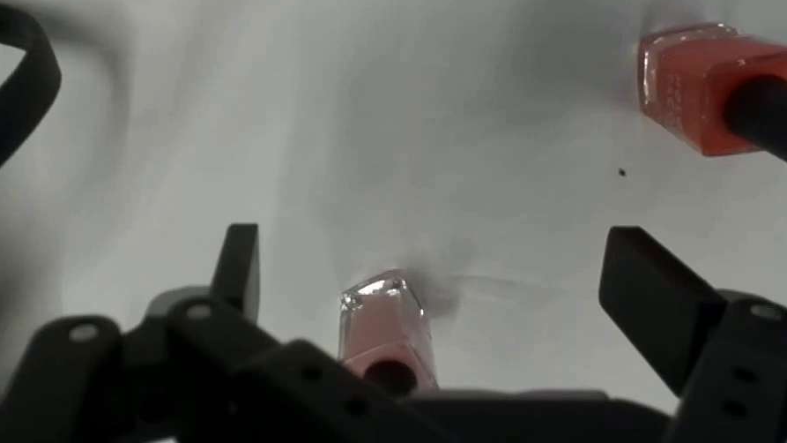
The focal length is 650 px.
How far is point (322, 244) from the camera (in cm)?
25.0
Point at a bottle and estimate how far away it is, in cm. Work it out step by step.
Pixel: (725, 93)
Endpoints: (746, 152), (772, 42)
Size in pixels = √((772 - 746)² + (152 - 42)²) = 113 px
Physical size ≈ 3.1 cm
Distance from the camera = focal length × physical size / size in pixels = 650 × 3.1 / 113 = 17.8 cm
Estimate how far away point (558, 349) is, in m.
0.260
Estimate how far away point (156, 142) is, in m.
0.240
